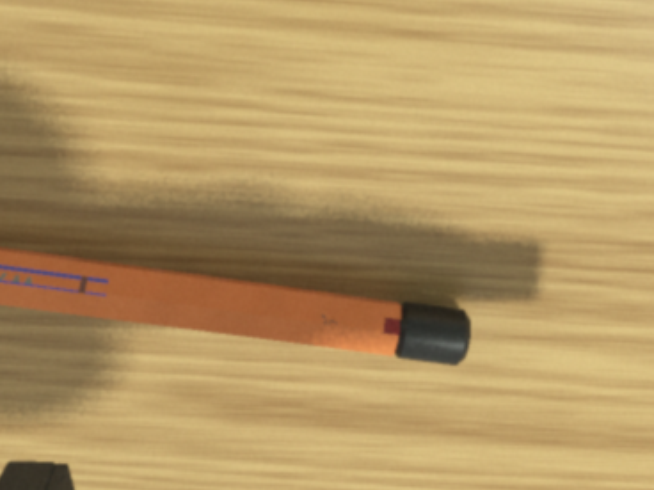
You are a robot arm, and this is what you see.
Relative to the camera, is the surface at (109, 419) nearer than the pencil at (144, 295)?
no

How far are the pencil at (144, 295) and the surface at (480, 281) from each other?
Around 5.0 cm, point to point.

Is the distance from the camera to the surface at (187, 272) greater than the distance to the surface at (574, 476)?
no

